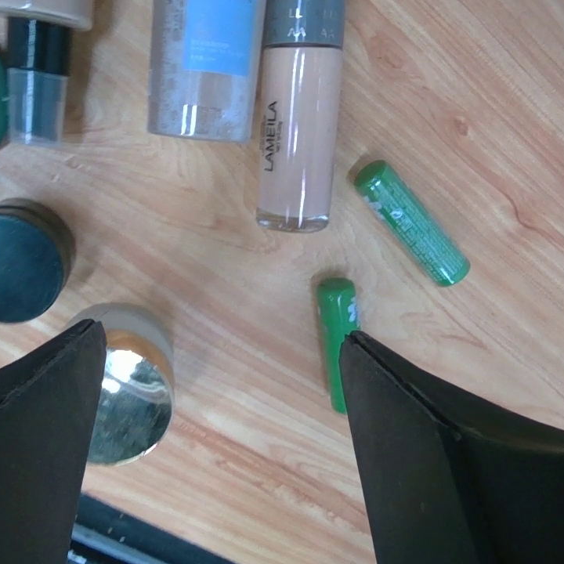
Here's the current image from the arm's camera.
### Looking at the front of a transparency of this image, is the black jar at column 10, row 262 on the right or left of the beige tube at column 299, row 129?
left

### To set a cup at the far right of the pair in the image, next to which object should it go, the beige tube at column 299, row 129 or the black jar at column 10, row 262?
the beige tube

